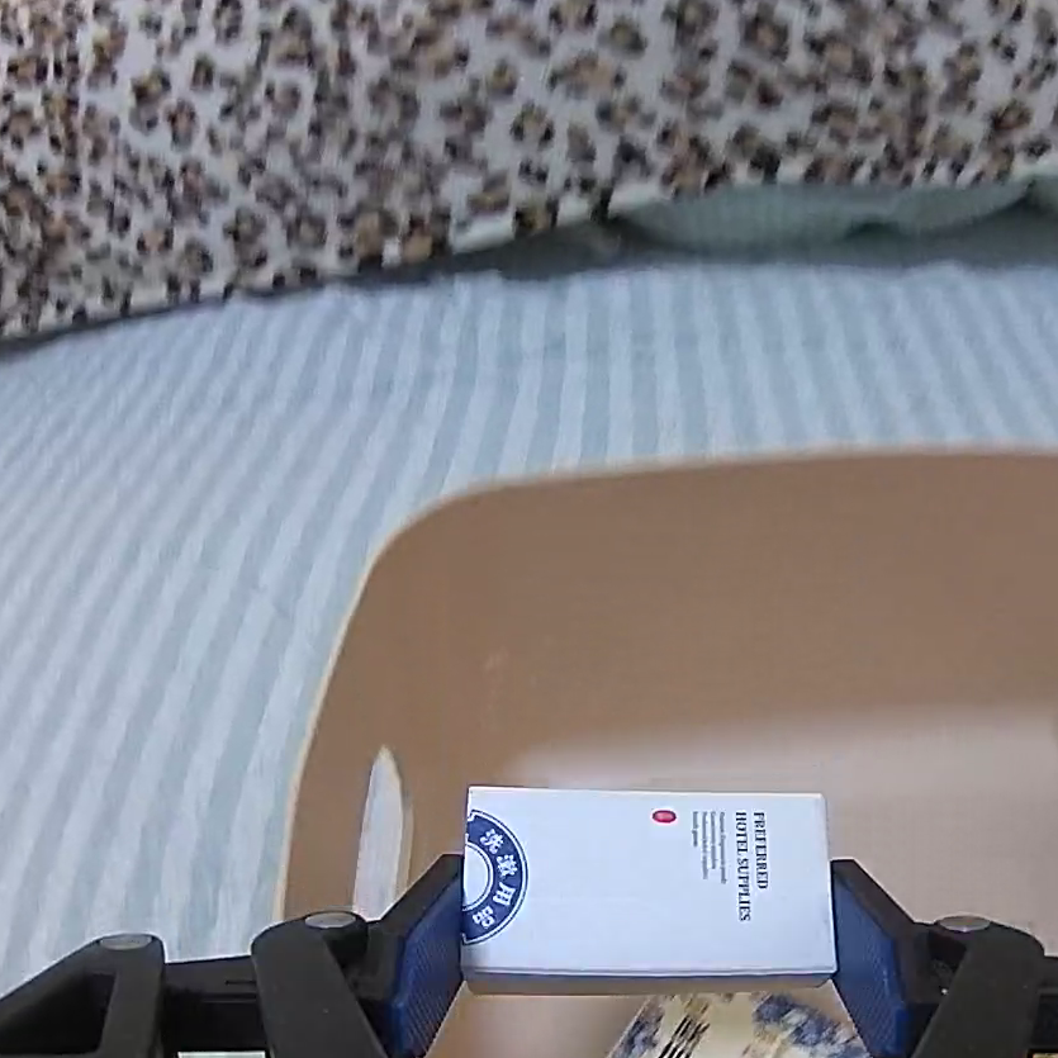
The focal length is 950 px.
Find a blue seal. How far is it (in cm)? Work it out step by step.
Position in the image: (498, 879)
Endpoints: (494, 935), (496, 819)
Apparent span = √((496 - 494)² + (935 - 819)²) = 116 px
Physical span ≈ 1.8 cm
Depth = focal length · physical span / apparent span = 950 · 1.8 / 116 = 14.7 cm
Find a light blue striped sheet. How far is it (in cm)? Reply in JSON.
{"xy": [5, 708], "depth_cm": 32.8}
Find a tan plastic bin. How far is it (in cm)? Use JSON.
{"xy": [872, 634], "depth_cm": 28.8}
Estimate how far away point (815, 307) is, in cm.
52.4
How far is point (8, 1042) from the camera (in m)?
0.069
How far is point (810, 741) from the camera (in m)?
0.312
